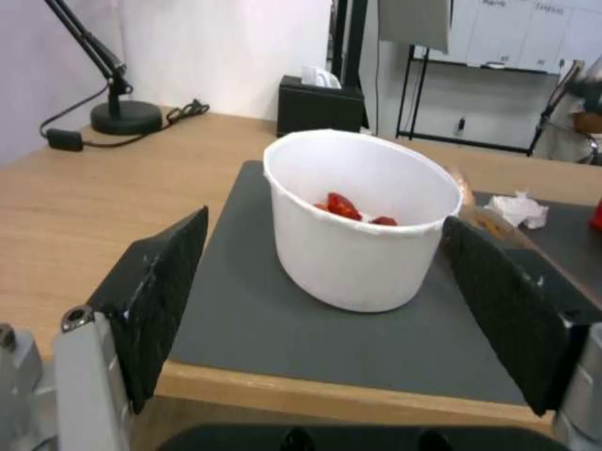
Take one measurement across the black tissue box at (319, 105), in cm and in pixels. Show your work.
True span ≈ 19.5 cm
Endpoints: (278, 105), (363, 105)
Apparent span = 363 - 278 = 85 px
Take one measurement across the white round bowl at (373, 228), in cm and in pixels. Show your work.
True span ≈ 17.5 cm
Endpoints: (269, 182), (433, 255)
Apparent span = √((433 - 269)² + (255 - 182)²) = 180 px
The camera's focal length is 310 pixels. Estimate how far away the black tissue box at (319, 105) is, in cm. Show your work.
Distance from the camera = focal length · true span / apparent span = 310 · 19.5 / 85 = 71.1 cm
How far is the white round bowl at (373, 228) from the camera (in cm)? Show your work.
Distance from the camera = focal length · true span / apparent span = 310 · 17.5 / 180 = 30.1 cm
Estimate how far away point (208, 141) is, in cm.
66.8
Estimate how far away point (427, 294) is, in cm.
35.9
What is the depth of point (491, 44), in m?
2.705
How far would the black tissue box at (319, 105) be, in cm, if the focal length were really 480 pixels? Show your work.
Distance from the camera = focal length · true span / apparent span = 480 · 19.5 / 85 = 110.1 cm
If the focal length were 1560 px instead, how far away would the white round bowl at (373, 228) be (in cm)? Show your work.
Distance from the camera = focal length · true span / apparent span = 1560 · 17.5 / 180 = 151.7 cm
